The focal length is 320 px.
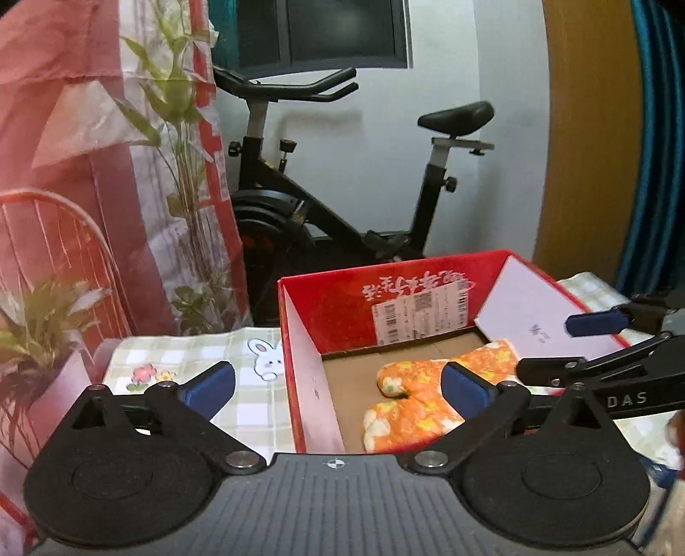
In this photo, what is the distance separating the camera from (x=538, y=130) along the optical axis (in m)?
0.697

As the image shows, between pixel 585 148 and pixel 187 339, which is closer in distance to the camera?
pixel 187 339

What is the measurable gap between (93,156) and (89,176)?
35 millimetres

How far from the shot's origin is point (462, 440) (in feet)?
0.214

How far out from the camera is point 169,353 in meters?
0.437

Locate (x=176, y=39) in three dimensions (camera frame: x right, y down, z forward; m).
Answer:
(-0.370, -0.574, 0.500)

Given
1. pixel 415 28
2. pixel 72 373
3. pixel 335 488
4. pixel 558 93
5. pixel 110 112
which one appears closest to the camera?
pixel 335 488

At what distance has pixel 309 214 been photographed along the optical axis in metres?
1.029

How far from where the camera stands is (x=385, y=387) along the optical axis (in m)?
0.347

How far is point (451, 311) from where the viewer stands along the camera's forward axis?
1.340 ft

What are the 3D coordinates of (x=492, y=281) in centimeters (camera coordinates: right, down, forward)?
(21.3, -1.0, 40.3)

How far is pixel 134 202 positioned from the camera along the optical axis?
0.491 meters

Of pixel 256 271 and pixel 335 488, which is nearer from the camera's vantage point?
pixel 335 488

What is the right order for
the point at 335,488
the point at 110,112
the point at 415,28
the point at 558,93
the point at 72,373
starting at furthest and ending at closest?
the point at 415,28 → the point at 558,93 → the point at 110,112 → the point at 72,373 → the point at 335,488

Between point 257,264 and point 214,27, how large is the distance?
1.157m

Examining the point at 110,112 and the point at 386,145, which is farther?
the point at 386,145

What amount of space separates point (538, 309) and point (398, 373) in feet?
0.611

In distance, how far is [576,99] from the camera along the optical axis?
48.2cm

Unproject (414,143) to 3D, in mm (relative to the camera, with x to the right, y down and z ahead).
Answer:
(301, -566, 1138)

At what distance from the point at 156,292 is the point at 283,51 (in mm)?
1132

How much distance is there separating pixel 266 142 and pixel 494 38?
907 millimetres

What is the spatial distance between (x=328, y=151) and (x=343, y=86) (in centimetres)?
26.8

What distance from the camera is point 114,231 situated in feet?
1.451
